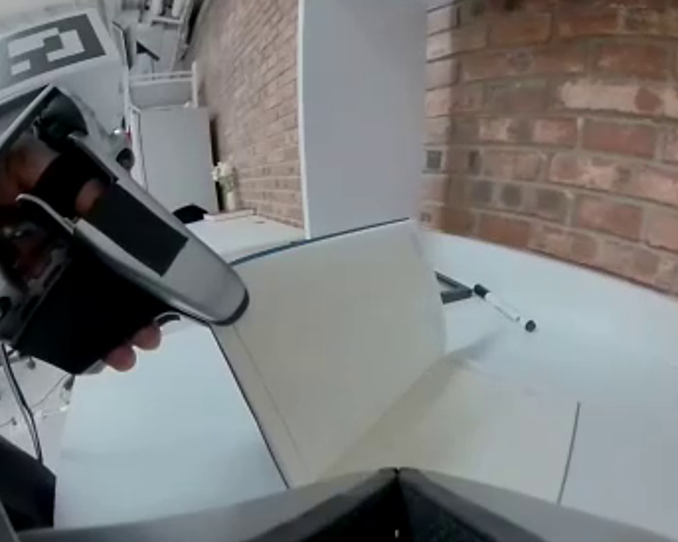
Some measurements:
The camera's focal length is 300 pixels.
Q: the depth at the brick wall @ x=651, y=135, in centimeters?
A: 26.6 cm from the camera.
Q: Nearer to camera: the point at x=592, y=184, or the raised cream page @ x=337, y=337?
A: The raised cream page @ x=337, y=337, I think.
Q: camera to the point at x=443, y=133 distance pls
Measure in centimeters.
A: About 58.4 cm from the camera.
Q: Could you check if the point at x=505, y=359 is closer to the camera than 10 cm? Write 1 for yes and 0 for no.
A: 0
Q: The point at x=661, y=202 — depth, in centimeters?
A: Around 27.0 cm.
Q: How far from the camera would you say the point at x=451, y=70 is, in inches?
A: About 20.9 in from the camera.
